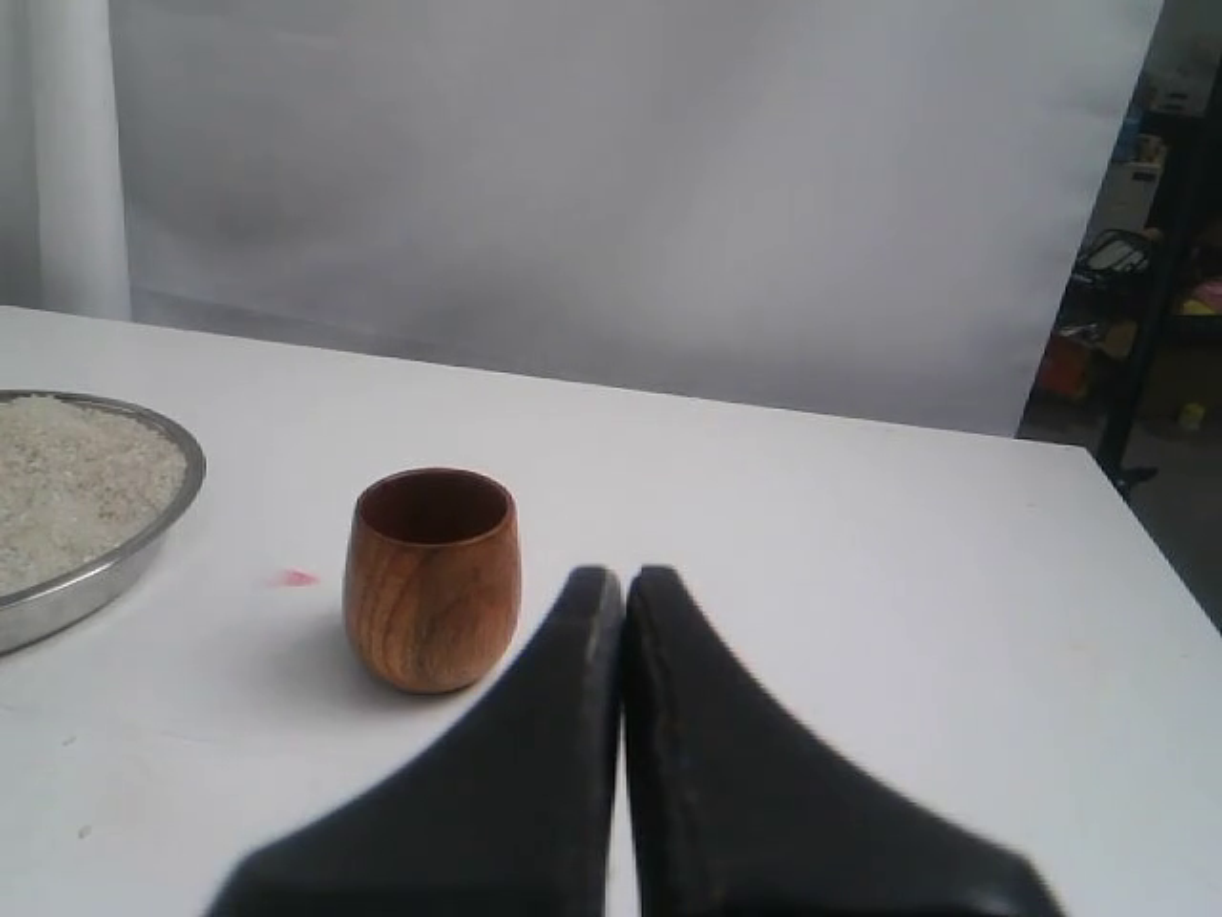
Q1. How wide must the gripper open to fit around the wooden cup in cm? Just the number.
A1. 7.1

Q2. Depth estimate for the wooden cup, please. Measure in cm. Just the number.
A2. 36.1

